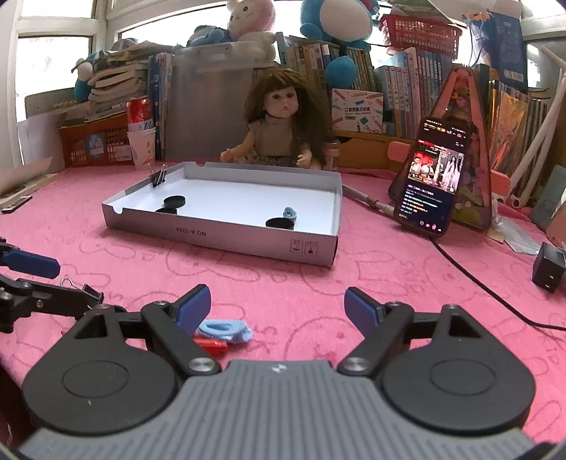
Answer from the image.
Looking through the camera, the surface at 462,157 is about 29 cm away.
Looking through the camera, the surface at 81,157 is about 67 cm away.
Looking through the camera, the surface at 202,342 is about 16 cm away.
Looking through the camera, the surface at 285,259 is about 26 cm away.
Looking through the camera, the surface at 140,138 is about 55 cm away.
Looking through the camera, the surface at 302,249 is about 25 cm away.
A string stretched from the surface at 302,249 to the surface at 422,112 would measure 51 cm.
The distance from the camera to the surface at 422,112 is 52 cm.
